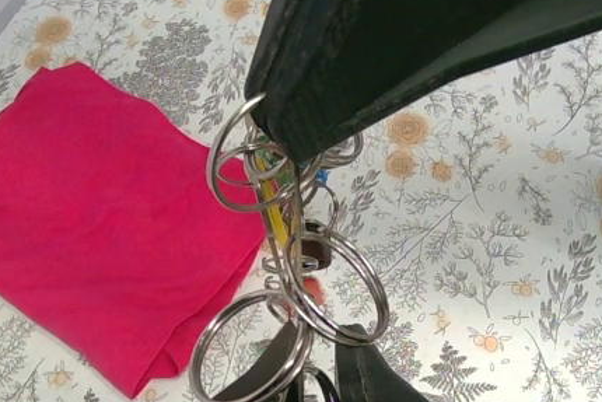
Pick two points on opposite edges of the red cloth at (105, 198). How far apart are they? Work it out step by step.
True size ≈ 21.7 cm
Endpoints: (18, 307), (168, 122)
Apparent size = √((168 − 18)² + (307 − 122)²) = 238 px
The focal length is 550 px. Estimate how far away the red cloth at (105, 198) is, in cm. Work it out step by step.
Distance from the camera = focal length × true size ÷ apparent size = 550 × 21.7 ÷ 238 = 50.1 cm
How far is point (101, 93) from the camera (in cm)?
54.1
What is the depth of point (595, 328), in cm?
45.5
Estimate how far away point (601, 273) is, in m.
0.472
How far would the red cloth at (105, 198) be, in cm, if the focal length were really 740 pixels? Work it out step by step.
Distance from the camera = focal length × true size ÷ apparent size = 740 × 21.7 ÷ 238 = 67.5 cm
